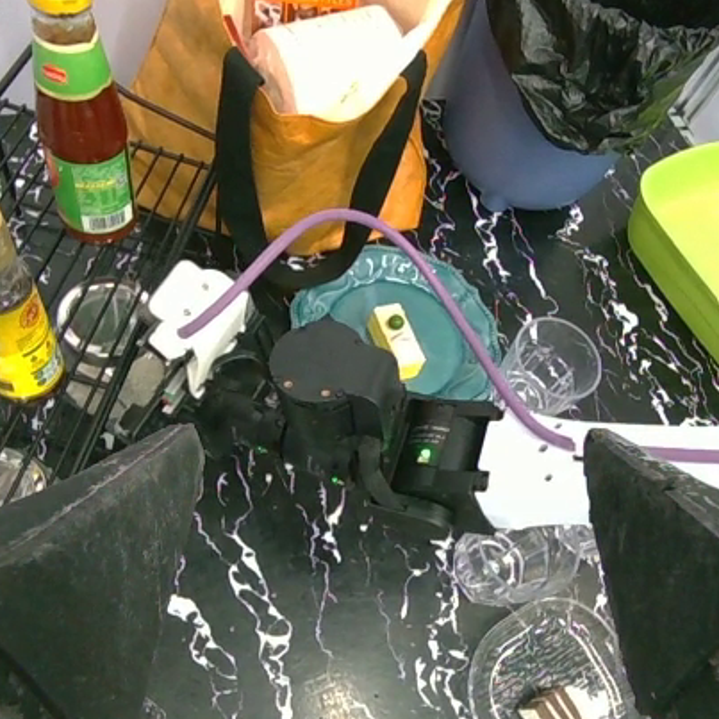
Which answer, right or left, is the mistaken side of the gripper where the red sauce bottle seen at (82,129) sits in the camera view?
right
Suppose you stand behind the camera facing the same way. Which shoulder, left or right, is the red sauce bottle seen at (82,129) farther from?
right
